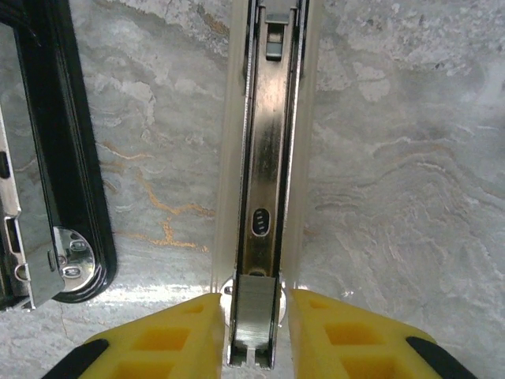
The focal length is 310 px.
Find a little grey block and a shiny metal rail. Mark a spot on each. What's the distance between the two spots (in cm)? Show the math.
Little grey block: pixel (254, 312), depth ≈ 10.2 cm
Shiny metal rail: pixel (264, 158), depth ≈ 9.7 cm
Difference across the image ≈ 5.1 cm
Depth difference = 10.2 - 9.7 = 0.5 cm
Distance = √(difference across the image² + depth difference²) = √(5.1² + 0.5²) = 5.1 cm
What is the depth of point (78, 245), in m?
0.124
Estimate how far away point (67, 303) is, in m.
0.132
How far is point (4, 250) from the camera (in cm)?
10.4
